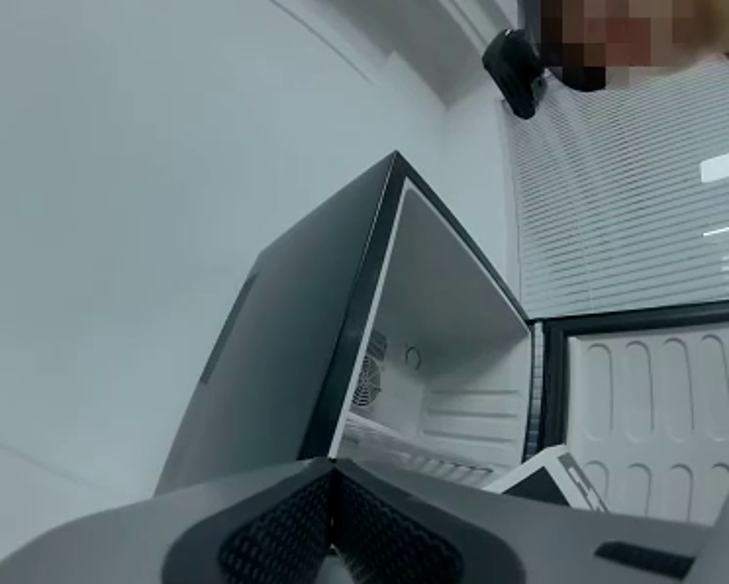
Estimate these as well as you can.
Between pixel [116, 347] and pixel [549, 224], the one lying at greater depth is pixel [549, 224].
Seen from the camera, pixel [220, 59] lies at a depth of 61.5 cm.
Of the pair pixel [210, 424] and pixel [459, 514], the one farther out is pixel [210, 424].
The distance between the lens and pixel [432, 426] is 52.6 cm.
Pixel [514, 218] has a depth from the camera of 79.8 cm.
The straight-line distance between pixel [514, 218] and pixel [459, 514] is 87.7 cm.
